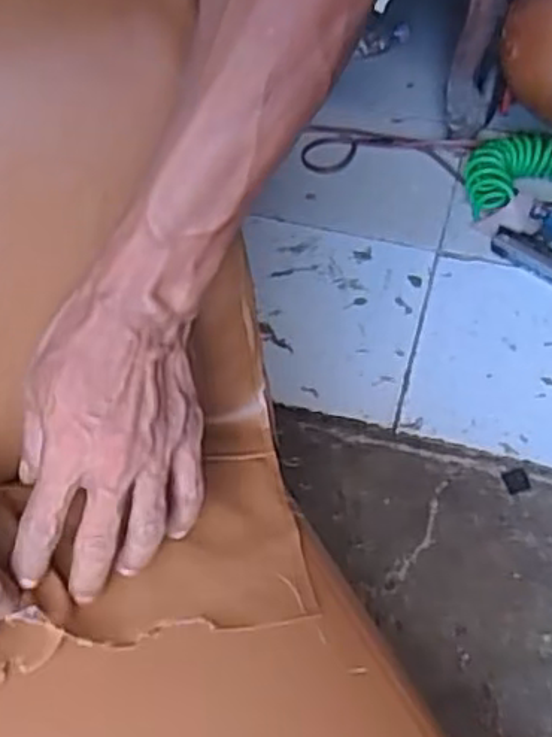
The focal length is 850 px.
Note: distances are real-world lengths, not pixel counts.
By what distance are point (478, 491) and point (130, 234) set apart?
21.82 inches

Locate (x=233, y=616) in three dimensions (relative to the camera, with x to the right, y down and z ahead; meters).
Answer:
(-0.023, 0.133, 0.464)

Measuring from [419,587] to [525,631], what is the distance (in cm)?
9.8

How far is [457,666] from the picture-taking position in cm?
73.9

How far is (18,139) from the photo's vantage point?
40.0 cm

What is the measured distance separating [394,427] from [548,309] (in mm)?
252

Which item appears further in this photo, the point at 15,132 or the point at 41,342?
the point at 41,342

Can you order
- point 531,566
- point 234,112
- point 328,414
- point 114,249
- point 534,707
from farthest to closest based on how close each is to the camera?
point 328,414, point 531,566, point 534,707, point 114,249, point 234,112

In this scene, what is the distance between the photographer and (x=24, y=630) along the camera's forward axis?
44.7 centimetres

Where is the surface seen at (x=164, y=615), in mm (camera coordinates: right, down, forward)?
(-59, 131, 458)

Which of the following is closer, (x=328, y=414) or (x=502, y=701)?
(x=502, y=701)

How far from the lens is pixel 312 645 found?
0.460 metres

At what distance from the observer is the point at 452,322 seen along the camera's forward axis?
0.984 m

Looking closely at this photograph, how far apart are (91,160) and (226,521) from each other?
0.220 metres

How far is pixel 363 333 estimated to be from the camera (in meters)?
0.971

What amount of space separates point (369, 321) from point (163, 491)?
57.4 centimetres

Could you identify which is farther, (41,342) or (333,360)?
(333,360)

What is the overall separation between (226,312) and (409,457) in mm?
419

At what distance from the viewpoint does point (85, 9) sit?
1.314 ft

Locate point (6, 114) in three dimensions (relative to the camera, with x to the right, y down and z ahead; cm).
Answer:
(-12.7, -12.1, 39.5)

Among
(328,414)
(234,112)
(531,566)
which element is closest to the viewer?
(234,112)

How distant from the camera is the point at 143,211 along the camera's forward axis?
0.398 meters

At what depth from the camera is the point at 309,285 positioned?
40.46 inches
